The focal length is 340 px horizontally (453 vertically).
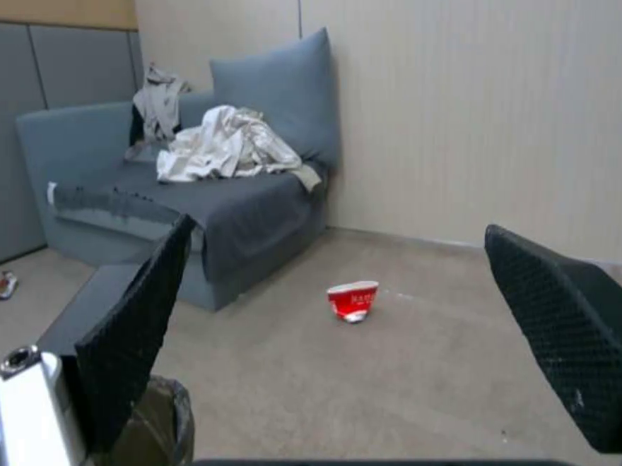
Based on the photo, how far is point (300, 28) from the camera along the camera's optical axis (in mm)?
1587

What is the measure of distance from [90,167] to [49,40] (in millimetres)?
527

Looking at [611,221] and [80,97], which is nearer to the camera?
[611,221]

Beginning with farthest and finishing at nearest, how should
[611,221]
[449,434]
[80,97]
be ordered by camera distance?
[80,97], [611,221], [449,434]

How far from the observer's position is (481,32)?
1.208 metres

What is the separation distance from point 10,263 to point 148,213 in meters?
1.161

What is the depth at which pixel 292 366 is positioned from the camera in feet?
2.959

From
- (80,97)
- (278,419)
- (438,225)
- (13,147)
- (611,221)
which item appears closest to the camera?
(278,419)

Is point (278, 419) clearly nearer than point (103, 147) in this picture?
Yes

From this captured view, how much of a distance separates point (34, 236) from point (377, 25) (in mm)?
1940

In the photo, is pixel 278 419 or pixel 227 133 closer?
pixel 278 419

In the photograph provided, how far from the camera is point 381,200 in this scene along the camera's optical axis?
155.2cm

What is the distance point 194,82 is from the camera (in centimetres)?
201.0

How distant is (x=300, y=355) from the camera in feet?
3.079

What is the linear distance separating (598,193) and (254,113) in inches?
51.14

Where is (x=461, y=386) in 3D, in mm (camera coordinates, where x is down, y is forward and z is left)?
(265, 778, -345)

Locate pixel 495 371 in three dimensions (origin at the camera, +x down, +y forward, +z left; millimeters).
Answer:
(249, 806, -438)

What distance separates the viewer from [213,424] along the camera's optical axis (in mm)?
765

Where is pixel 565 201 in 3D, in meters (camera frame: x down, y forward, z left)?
(-0.082, 1.187, -0.891)

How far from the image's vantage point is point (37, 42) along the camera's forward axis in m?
1.774

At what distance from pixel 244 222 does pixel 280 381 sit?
456 millimetres

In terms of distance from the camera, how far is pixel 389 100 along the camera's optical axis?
143.1 centimetres

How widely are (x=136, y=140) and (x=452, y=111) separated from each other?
173.1cm
